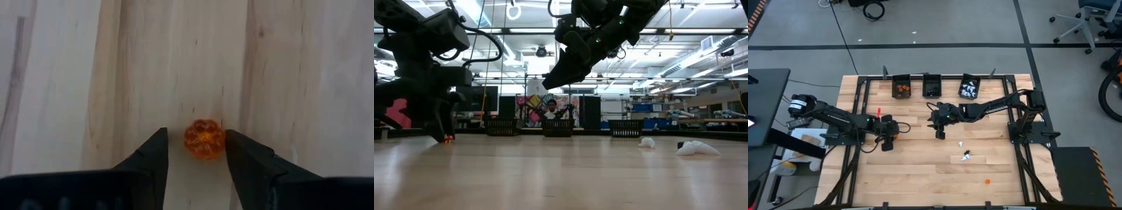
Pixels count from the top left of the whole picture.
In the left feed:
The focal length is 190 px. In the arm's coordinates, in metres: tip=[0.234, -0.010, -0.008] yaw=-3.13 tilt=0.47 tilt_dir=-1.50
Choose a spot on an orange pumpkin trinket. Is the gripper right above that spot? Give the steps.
Orange pumpkin trinket: pixel (203, 139)
Where the gripper would land: (205, 139)
Error right in the picture ≈ -0.001 m
Error up in the picture ≈ 0.001 m
Picture right, in the arm's axes = (cos(yaw), sin(yaw)) = (cos(-3.13), sin(-3.13)) = (-1.000, -0.012)
Picture up, in the arm's axes = (-sin(yaw), cos(yaw)) = (0.012, -1.000)
Move = error right × picture right + error up × picture up = -0.001 × (-1.000, -0.012) + 0.001 × (0.012, -1.000) = (0.001, -0.001) m
New position = tip + move = (0.234, -0.010) + (0.001, -0.001) = (0.235, -0.011) m
Distance to move = √(0.001² + (-0.001)²) = 0.001 m
Lined up (within 0.02 m)? 0.001 < 0.02, so yes
